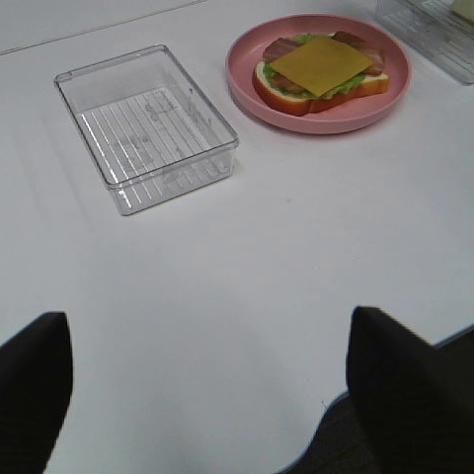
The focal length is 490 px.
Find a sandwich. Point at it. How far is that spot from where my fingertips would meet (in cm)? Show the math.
Where the fingertips would meet: at (207, 343), depth ≈ 12.1 cm
Sandwich: at (309, 73), depth ≈ 54.7 cm
Ahead = object depth − fingertip depth = 54.7 − 12.1 = 42.6 cm
Right of the fingertips ≈ 11.4 cm
Down from the fingertips ≈ -19.0 cm
Straight-line distance = √(ahead² + right² + down²) = √(42.6² + 11.4² + (-19.0)²) = 48.0 cm
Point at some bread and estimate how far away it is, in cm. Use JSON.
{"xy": [372, 84], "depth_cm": 55.1}
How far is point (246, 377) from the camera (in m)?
0.361
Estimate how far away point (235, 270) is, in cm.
42.3
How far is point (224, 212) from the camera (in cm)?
46.6
